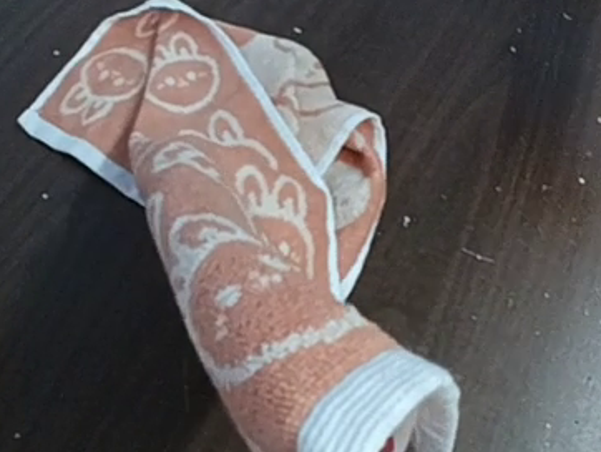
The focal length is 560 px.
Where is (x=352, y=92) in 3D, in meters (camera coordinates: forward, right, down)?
(0.346, 0.033, -0.085)

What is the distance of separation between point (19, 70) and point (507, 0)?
37.0 centimetres

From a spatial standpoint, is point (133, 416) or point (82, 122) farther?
point (82, 122)

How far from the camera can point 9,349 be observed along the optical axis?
284mm

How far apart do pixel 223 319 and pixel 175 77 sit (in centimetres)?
25.8

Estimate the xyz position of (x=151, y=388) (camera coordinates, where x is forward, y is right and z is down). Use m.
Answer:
(0.273, -0.077, 0.083)

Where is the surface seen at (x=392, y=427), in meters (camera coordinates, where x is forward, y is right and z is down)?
(0.087, 0.015, 0.033)

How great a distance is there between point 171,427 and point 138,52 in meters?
0.244

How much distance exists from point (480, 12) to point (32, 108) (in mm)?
326

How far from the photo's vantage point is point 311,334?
0.105m

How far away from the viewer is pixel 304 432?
3.57 inches

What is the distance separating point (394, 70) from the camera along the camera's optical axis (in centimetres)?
35.3

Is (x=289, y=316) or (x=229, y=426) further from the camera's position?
(x=229, y=426)

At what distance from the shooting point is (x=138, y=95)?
346 millimetres

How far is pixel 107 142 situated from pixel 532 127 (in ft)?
0.878

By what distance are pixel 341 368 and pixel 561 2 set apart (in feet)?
1.310

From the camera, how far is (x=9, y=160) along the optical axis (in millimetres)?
338

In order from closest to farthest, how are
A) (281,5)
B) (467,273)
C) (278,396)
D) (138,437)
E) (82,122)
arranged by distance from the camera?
(278,396) → (138,437) → (467,273) → (82,122) → (281,5)

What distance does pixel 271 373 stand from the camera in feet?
0.333

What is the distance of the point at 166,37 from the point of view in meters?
0.353

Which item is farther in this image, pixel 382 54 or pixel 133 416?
pixel 382 54

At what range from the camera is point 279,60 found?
33.6 centimetres

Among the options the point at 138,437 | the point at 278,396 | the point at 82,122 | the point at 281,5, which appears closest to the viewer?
the point at 278,396
